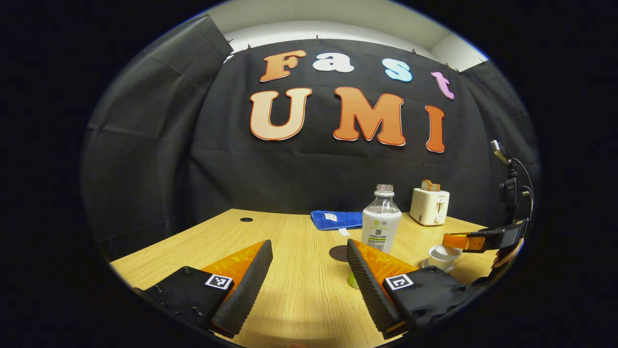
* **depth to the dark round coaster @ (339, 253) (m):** 0.375
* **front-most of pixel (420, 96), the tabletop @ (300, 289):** tabletop @ (300, 289)
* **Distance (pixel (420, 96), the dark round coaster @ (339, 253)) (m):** 0.975
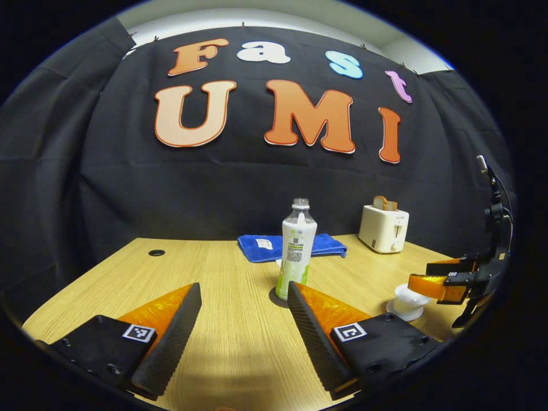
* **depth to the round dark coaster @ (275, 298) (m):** 0.333
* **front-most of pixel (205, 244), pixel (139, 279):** pixel (139, 279)
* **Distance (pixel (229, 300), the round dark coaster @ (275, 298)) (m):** 0.094
